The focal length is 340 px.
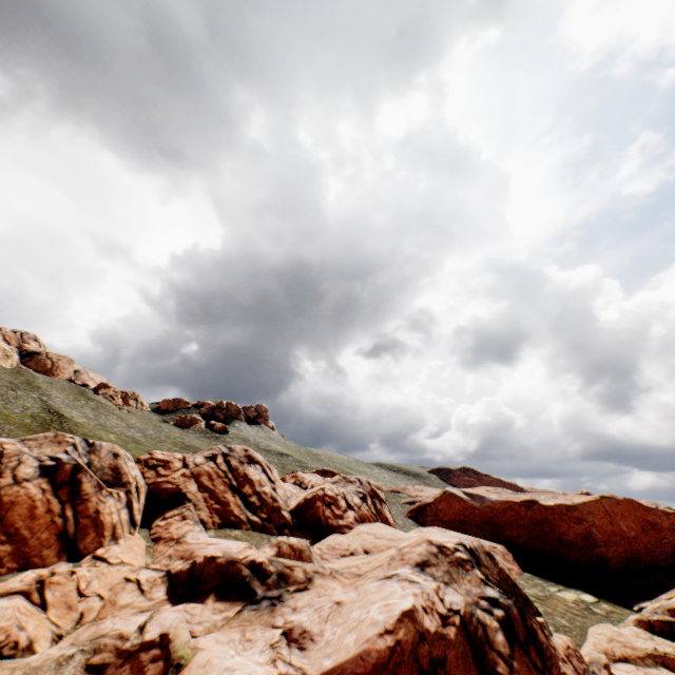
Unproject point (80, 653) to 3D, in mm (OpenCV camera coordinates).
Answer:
(-9975, 12270, 13109)

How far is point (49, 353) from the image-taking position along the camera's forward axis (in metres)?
73.6

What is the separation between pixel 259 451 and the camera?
72.1m

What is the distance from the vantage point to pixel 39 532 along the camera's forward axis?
19.5 meters

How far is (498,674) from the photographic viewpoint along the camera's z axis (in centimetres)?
1333

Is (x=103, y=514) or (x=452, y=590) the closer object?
(x=452, y=590)

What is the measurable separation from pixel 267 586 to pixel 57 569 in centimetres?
1078

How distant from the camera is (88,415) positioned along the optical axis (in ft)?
185

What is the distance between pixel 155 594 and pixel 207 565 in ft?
9.09

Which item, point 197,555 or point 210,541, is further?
point 210,541

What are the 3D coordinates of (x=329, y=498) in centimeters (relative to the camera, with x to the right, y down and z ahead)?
(-87, 1772, 3719)

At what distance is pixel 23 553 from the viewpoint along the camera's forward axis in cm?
1858

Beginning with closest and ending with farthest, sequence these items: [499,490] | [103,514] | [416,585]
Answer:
[416,585] → [103,514] → [499,490]

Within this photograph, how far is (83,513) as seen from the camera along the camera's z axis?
21844 millimetres

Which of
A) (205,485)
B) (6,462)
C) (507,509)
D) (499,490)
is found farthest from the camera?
(499,490)

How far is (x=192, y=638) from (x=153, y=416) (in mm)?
72152

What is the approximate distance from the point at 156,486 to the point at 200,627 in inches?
705

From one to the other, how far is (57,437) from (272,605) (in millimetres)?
19716

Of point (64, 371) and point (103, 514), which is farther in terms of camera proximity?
point (64, 371)

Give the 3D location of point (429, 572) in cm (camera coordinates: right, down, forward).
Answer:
(488, 1242, 1786)

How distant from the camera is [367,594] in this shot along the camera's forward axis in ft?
54.1

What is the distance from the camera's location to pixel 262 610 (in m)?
17.5

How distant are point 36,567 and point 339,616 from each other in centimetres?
1703
